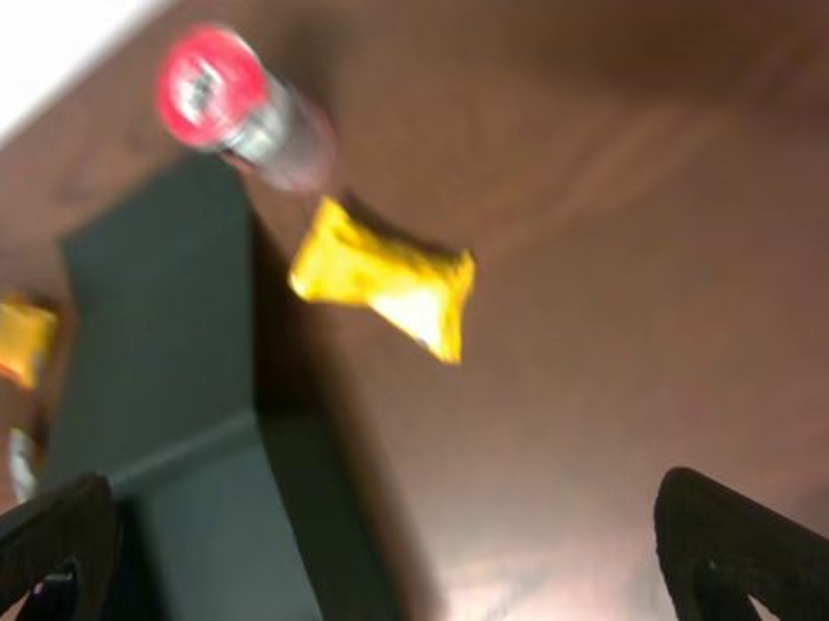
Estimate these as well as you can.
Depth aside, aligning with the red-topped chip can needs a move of 8cm left and 4cm up.
